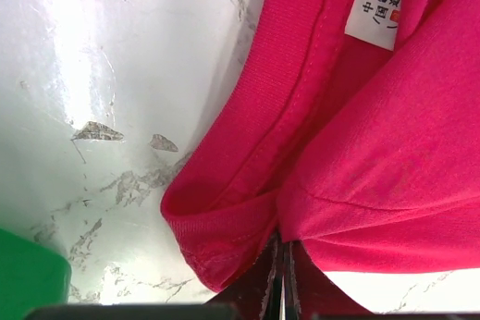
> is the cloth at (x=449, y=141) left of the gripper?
no
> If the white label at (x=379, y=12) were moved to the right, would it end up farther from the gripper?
yes
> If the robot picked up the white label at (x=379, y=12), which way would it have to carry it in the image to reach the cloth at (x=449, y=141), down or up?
down
